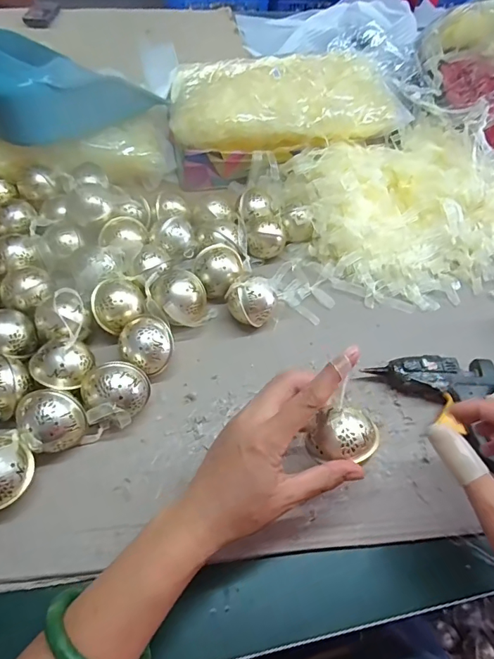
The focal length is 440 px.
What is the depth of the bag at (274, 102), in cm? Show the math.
Endpoints: (168, 121), (401, 102)
True size ≈ 33.1 cm
Size in pixels = sqrt((401 - 168)^2 + (121 - 102)^2) = 234 px
Depth = focal length * true size / size in pixels = 440 * 33.1 / 234 = 62.2 cm
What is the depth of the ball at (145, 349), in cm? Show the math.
Endpoints: (149, 315), (149, 377)
True size ≈ 6.3 cm
Size in pixels = 377 - 315 = 62 px
Depth = focal length * true size / size in pixels = 440 * 6.3 / 62 = 44.7 cm
